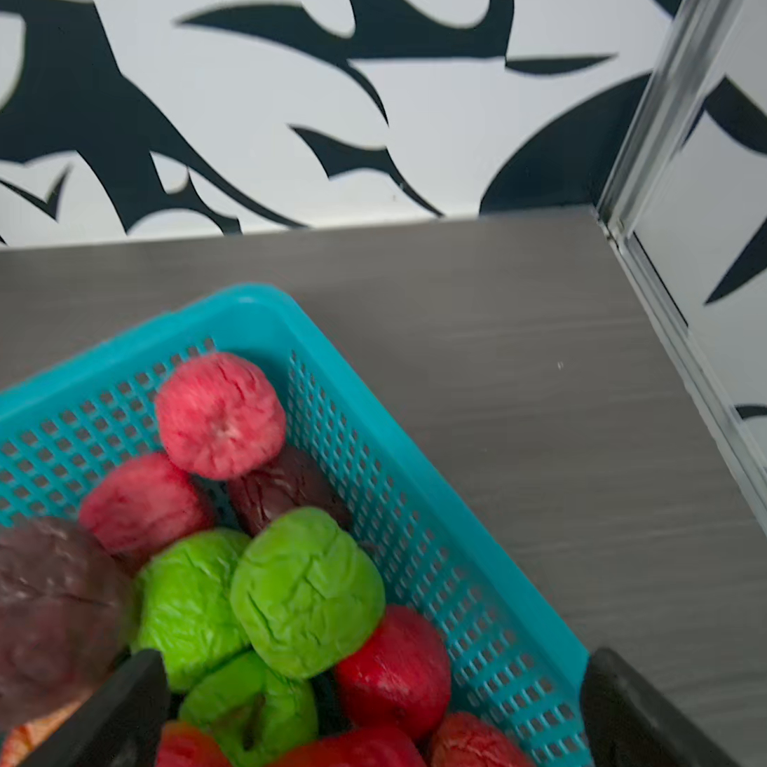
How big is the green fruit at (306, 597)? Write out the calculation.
Physical span ~ 6.3 cm
Opposite edges: (255, 538), (353, 651)
Span in the image = sqrt((353 - 255)**2 + (651 - 538)**2) = 150 px
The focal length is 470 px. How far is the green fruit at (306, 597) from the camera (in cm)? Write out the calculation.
Distance from the camera = focal length * physical span / span in the image = 470 * 6.3 / 150 = 19.7 cm
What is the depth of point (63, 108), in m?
0.40
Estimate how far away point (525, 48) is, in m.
0.40
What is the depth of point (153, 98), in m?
0.40
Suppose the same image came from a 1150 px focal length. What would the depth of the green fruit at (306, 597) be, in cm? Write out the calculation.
Distance from the camera = focal length * physical span / span in the image = 1150 * 6.3 / 150 = 48.3 cm
